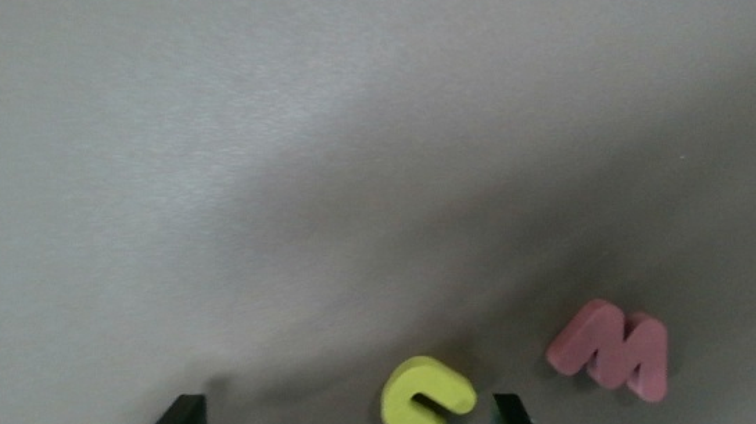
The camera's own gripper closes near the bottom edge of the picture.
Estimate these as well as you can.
Q: In this wrist-cam shot, is the yellow curvy letter on the left or the right side of the fingers?
A: right
